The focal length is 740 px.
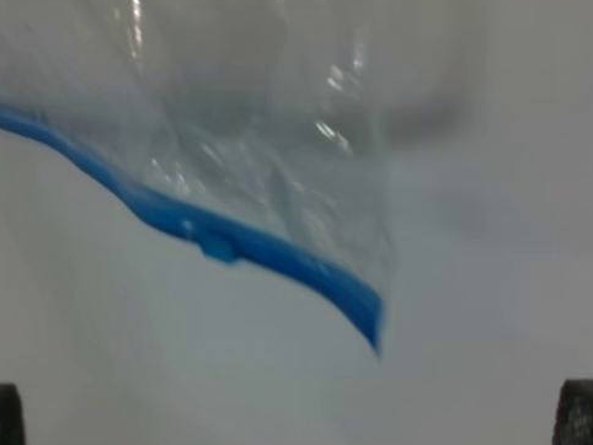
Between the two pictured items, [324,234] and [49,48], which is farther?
[49,48]

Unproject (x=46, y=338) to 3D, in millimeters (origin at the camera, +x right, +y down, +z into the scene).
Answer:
(-121, 56, 354)

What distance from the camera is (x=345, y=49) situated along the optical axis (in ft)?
0.554

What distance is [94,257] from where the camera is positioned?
0.294m

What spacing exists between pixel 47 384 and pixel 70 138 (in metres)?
0.160

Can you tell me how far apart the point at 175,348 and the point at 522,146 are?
0.540 feet

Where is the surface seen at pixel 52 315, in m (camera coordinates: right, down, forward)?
(-0.114, 0.043, 0.340)

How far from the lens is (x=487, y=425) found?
0.171m

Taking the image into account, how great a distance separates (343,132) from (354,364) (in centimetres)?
6.4

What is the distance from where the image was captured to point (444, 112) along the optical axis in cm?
15.7

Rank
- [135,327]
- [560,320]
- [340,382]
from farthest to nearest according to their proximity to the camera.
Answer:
[135,327] > [340,382] > [560,320]

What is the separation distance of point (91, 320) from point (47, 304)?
0.038 metres

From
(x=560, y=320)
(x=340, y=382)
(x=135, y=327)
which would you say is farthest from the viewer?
(x=135, y=327)

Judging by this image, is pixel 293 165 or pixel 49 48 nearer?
pixel 293 165

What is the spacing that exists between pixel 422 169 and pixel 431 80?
19mm

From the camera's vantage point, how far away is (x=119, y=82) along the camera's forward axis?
234 millimetres

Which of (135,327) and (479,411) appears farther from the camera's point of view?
(135,327)

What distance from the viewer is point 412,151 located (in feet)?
0.542

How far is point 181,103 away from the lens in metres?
0.215

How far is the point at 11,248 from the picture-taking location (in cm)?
34.7

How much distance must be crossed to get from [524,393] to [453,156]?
0.053 m

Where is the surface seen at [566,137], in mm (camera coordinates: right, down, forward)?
(49, -16, 140)

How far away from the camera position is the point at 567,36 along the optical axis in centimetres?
13.5
